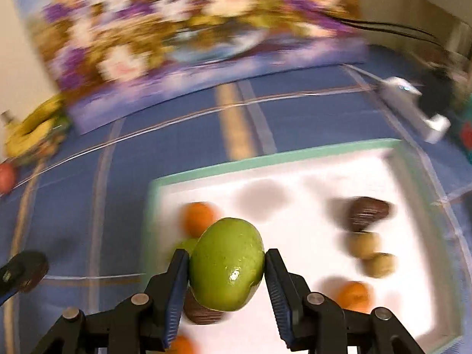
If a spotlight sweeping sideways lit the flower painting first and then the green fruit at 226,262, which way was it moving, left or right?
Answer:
right
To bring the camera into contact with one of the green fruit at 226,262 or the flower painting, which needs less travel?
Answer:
the green fruit
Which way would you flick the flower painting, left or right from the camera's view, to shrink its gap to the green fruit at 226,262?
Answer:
right
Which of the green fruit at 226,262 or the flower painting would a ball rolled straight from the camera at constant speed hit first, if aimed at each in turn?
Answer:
the green fruit
